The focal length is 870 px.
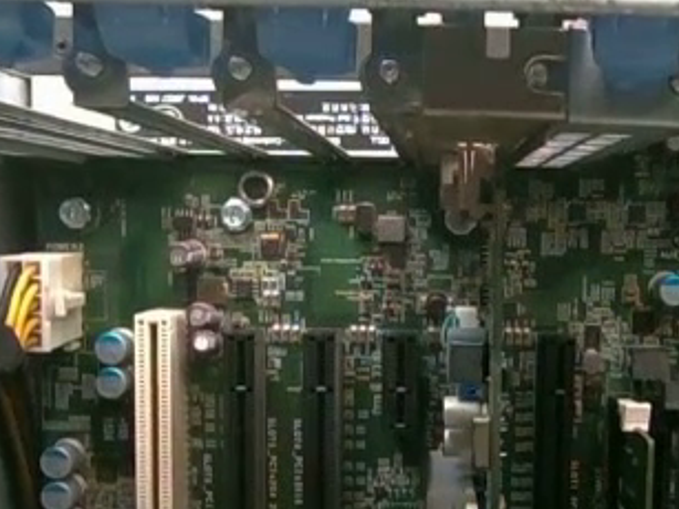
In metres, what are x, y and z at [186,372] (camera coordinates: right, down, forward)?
(-0.039, 0.031, 0.235)

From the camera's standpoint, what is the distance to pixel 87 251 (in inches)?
9.42

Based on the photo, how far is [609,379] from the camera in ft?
0.737

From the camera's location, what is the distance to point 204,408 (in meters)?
0.236

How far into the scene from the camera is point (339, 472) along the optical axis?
233mm

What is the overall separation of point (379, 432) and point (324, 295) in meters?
0.039

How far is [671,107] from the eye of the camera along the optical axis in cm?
11.7

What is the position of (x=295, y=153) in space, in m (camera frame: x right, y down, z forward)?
(-0.010, -0.025, 0.226)

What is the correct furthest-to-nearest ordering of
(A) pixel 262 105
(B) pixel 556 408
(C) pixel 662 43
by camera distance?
(B) pixel 556 408, (A) pixel 262 105, (C) pixel 662 43

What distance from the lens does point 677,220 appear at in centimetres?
22.2

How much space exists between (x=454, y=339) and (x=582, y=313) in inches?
2.54

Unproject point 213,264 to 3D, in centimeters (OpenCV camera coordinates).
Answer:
(-3.2, 0.3, 23.6)

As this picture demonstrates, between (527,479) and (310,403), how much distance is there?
0.061 metres

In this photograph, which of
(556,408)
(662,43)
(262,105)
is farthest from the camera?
(556,408)

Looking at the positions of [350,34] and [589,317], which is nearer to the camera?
[350,34]

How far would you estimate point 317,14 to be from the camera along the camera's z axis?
10.6 cm

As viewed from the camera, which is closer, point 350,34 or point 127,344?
point 350,34

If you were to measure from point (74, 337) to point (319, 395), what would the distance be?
6.4cm

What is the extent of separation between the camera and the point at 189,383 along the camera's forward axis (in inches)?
9.30

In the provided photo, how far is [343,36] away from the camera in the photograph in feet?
0.362

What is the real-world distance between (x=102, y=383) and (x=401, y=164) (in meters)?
0.095

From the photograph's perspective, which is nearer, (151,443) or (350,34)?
(350,34)

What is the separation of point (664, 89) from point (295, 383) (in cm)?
14.3
